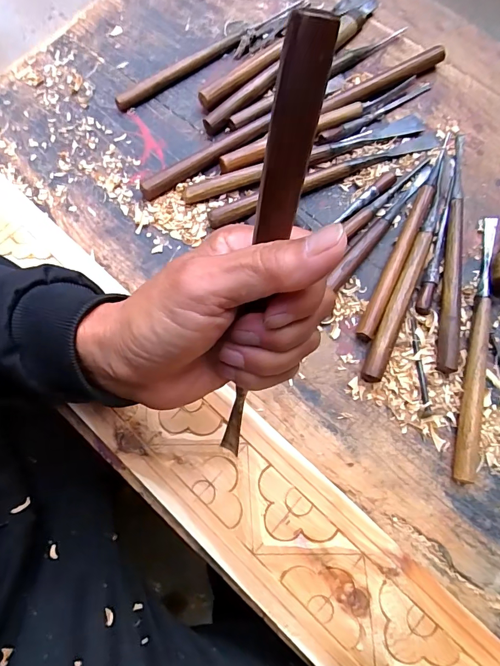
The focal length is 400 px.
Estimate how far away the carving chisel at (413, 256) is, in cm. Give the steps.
Edge pixels: (450, 162), (367, 381)
Real size ≈ 21.8 cm
Size in pixels = √((450 − 367)² + (381 − 162)²) = 234 px
Distance from the camera = focal length × real size / size in pixels = 400 × 21.8 / 234 = 37.3 cm
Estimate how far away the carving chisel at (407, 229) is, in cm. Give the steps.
Edge pixels: (449, 138), (359, 337)
Real size ≈ 20.7 cm
Size in pixels = √((449 − 359)² + (337 − 138)²) = 218 px
Distance from the camera = focal length × real size / size in pixels = 400 × 20.7 / 218 = 38.0 cm
